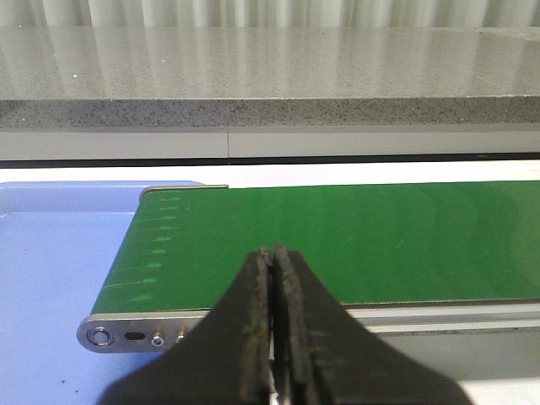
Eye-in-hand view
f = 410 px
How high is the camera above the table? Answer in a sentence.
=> The camera is at 24.8 centimeters.
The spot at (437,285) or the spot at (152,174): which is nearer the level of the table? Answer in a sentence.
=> It's the spot at (152,174).
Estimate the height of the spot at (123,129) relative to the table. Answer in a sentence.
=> It's 4.7 centimeters up.
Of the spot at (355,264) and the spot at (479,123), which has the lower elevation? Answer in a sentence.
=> The spot at (479,123) is lower.
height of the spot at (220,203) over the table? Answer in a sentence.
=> Its height is 6.1 centimeters.
